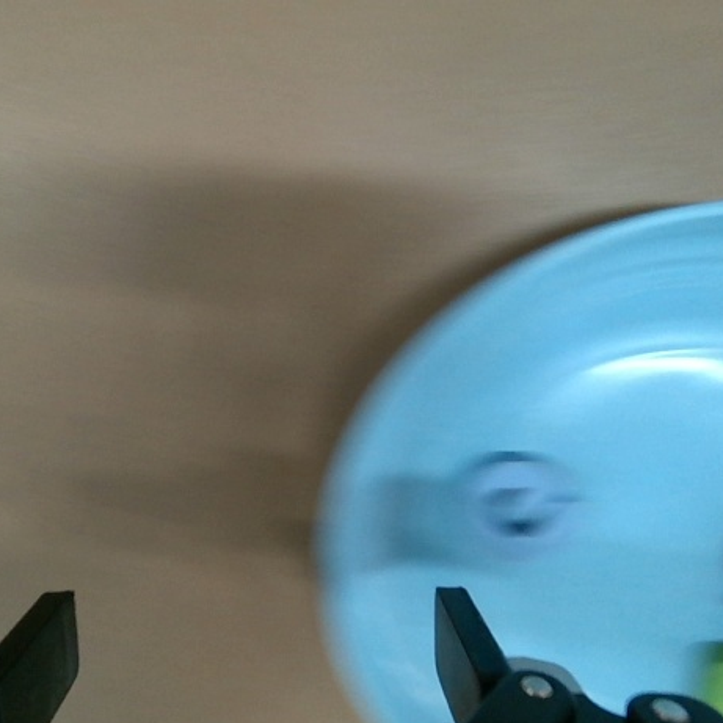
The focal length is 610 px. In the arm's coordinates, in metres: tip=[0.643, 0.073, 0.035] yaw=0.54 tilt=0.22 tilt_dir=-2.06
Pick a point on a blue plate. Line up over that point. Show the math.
Blue plate: pixel (568, 454)
Spot straight below the gripper: (281, 537)
Offset right in the image: about 0.084 m
Offset up in the image: about 0.036 m
Image right, in the arm's axes = (cos(yaw), sin(yaw)) = (cos(0.54), sin(0.54)) = (0.858, 0.514)
Image up, in the arm's axes = (-sin(yaw), cos(yaw)) = (-0.514, 0.858)
Move = offset right * image right + offset up * image up = 0.084 * (0.858, 0.514) + 0.036 * (-0.514, 0.858) = (0.054, 0.074) m
New position = tip + move = (0.643, 0.073) + (0.054, 0.074) = (0.697, 0.147) m
Length of the move = sqrt(0.054^2 + 0.074^2) = 0.092 m
Lined up to begin with (within 0.02 m)? 0.092 >= 0.02, so no
